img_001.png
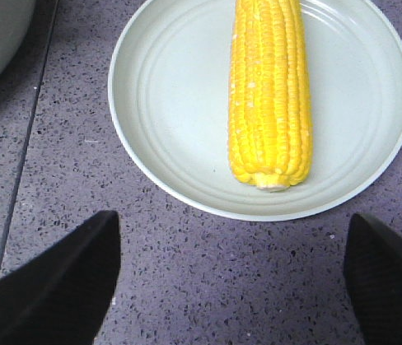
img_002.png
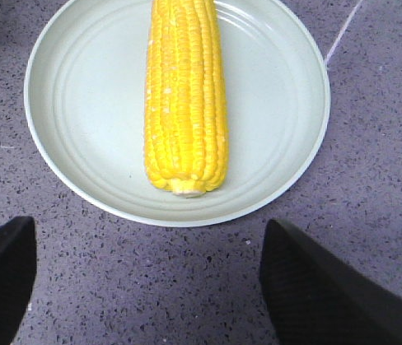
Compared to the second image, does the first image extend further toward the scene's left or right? left
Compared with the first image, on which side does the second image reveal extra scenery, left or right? right
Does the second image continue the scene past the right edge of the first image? yes
